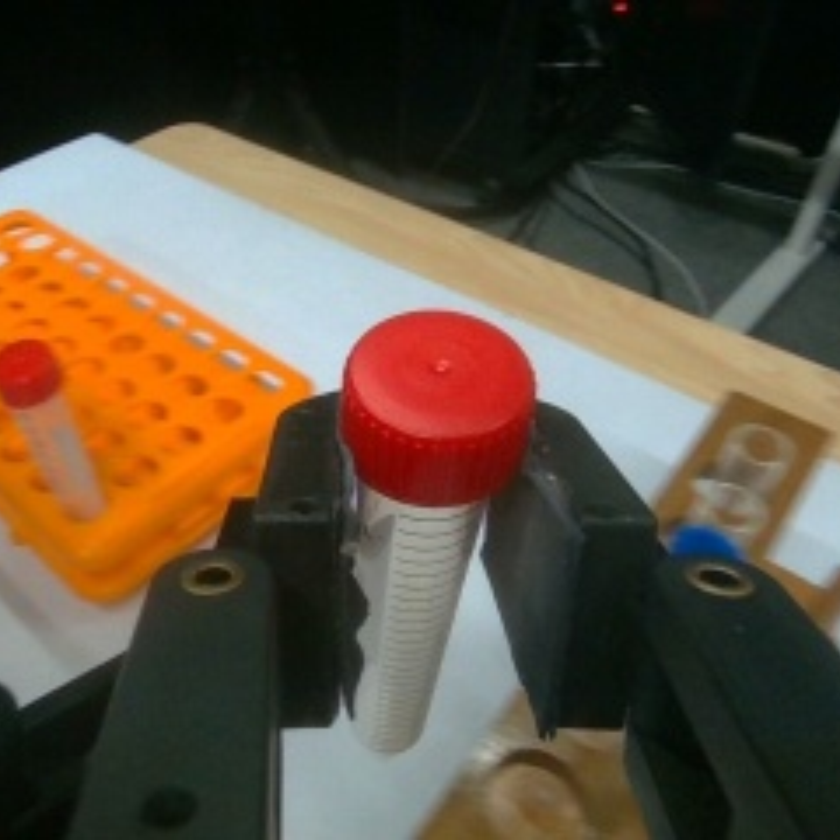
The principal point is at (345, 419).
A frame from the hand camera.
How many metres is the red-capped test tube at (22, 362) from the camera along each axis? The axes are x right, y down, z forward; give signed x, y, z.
(-0.097, -0.017, 0.228)
